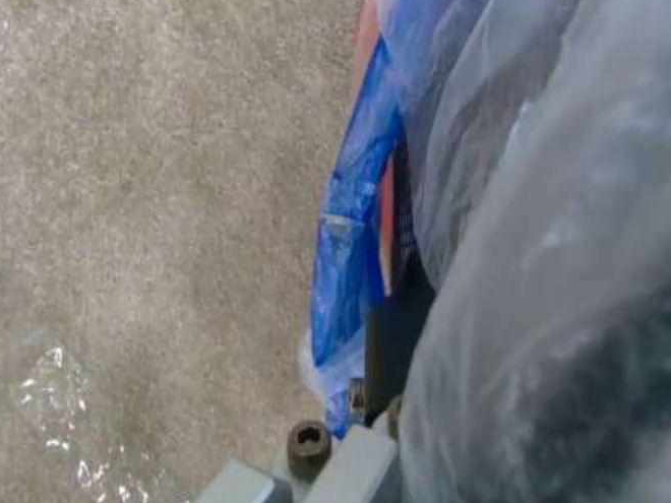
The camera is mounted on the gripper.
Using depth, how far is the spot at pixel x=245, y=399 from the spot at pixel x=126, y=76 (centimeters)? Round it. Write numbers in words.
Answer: eighteen centimetres
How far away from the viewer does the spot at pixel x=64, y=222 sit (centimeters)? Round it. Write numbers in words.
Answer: thirty-four centimetres
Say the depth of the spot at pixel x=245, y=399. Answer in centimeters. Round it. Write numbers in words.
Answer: thirty-six centimetres
